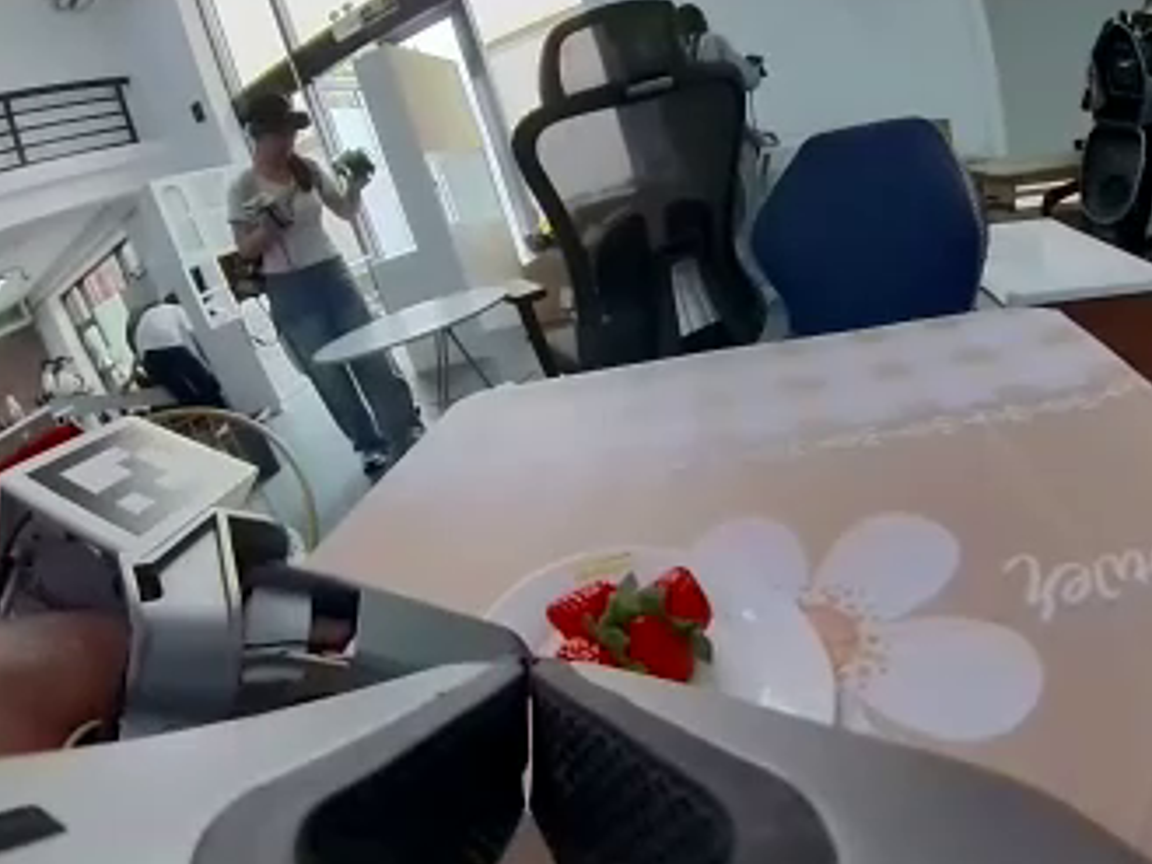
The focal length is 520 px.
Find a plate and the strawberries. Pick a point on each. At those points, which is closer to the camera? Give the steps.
Plate: pixel (782, 641), depth ≈ 21.4 cm
Strawberries: pixel (628, 617), depth ≈ 19.0 cm
Compare the depths: 19.0 < 21.4
Answer: strawberries
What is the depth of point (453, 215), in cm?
309.4
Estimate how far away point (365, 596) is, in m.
0.167
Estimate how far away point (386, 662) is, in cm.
15.2
